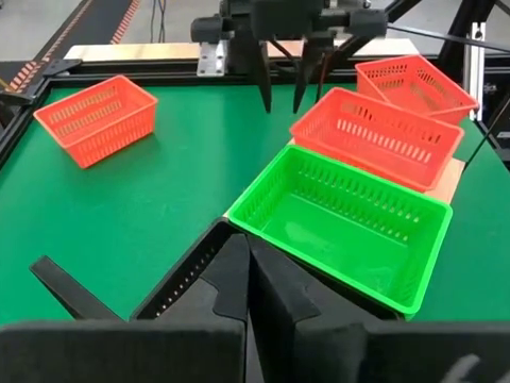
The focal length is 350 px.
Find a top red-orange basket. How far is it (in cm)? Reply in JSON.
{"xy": [404, 81], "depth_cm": 58.6}
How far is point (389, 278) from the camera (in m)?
0.309
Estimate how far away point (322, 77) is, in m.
0.605
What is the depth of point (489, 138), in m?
0.517
